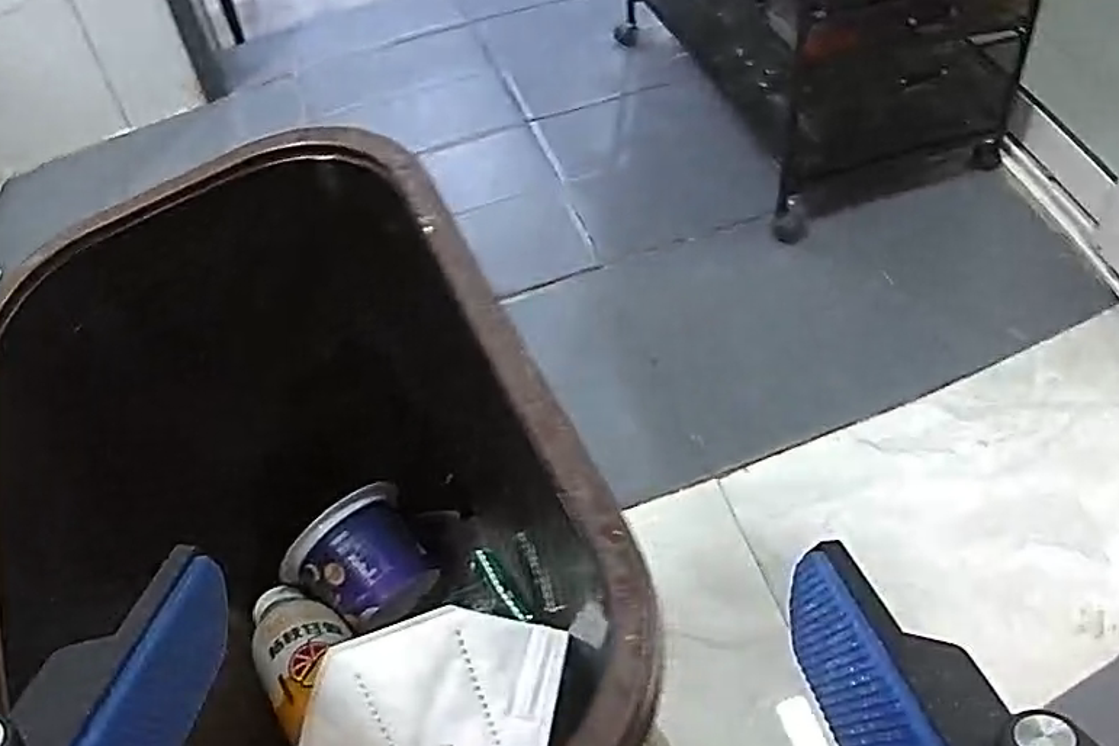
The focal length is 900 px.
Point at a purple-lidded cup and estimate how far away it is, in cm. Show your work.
Position in the image: (366, 553)
Endpoints: (308, 597), (418, 535)
Span in pixels = √((418 − 308)² + (597 − 535)²) = 126 px
True span ≈ 7.6 cm
Distance = focal length × true span / span in pixels = 900 × 7.6 / 126 = 54.3 cm
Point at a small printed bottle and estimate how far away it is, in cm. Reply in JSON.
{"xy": [293, 655], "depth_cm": 44.9}
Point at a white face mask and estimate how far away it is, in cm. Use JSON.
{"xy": [439, 706], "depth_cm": 39.8}
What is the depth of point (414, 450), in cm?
52.8
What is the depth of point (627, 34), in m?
1.29
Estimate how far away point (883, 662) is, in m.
0.09
